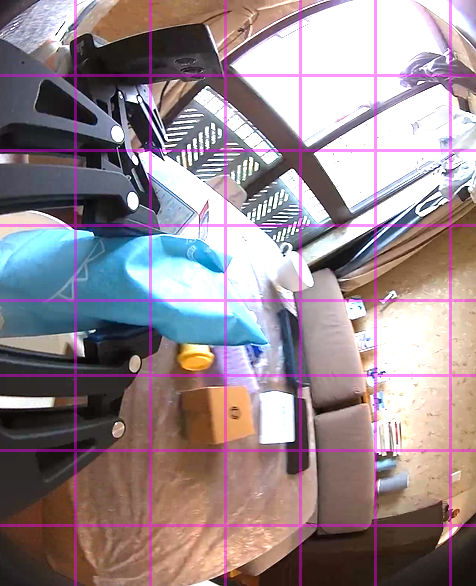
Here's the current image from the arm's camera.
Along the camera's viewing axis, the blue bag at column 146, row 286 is 81 mm out.
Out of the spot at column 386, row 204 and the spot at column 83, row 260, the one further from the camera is the spot at column 386, row 204.
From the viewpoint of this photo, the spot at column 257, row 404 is 283 mm away.
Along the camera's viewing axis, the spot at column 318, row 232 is 1576 mm out.
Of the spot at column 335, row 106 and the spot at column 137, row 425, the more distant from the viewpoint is the spot at column 335, row 106.
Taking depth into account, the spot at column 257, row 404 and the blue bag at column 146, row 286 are 275 mm apart.
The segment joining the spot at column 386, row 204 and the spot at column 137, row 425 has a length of 1713 mm.
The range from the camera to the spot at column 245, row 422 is 190 mm.
